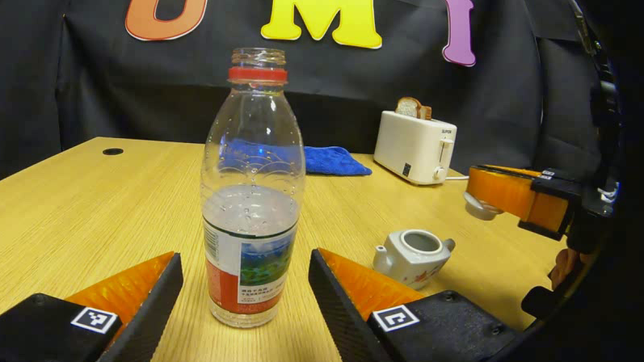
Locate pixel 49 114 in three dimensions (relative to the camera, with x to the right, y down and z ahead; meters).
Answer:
(-0.809, -0.211, 0.424)

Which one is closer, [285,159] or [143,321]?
[143,321]

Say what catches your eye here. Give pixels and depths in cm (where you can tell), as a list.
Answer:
- small white teapot (413, 254): 21.0 cm
- wooden table (58, 228): 18.2 cm
- uncapped clear water bottle (252, 204)
- white teapot lid (476, 205)

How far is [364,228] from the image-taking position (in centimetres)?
35.5

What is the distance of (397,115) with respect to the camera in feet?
1.947

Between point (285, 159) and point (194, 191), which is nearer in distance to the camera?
point (285, 159)

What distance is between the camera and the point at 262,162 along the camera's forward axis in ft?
0.363

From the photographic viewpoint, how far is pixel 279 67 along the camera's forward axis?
0.353ft

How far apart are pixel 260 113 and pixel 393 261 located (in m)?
0.186

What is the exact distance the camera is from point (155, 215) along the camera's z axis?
0.932ft

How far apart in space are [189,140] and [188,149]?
0.074m

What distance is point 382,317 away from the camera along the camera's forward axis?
0.262ft

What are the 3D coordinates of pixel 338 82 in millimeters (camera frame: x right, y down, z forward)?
(54, -288, 636)

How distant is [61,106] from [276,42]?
0.716 meters

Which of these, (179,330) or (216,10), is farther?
(216,10)

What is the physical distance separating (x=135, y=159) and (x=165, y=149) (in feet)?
0.358

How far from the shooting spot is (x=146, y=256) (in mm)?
210

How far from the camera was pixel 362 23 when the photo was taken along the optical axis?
0.589 m
